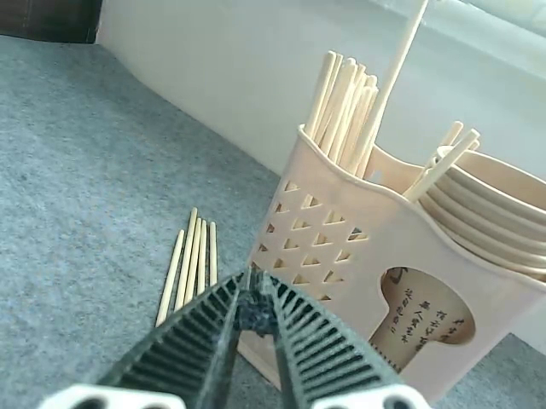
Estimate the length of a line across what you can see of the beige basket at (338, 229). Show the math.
Actual span ≈ 13.5 cm
Opposite edges: (284, 174), (497, 342)
Apparent span = √((497 − 284)² + (342 − 174)²) = 271 px
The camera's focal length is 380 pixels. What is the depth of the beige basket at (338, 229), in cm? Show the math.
Distance from the camera = focal length × actual span ÷ apparent span = 380 × 13.5 ÷ 271 = 18.9 cm
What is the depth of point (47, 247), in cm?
27.9
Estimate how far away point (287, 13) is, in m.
0.490
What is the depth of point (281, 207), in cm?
22.6
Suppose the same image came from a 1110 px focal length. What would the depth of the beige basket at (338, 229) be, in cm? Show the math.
Distance from the camera = focal length × actual span ÷ apparent span = 1110 × 13.5 ÷ 271 = 55.3 cm
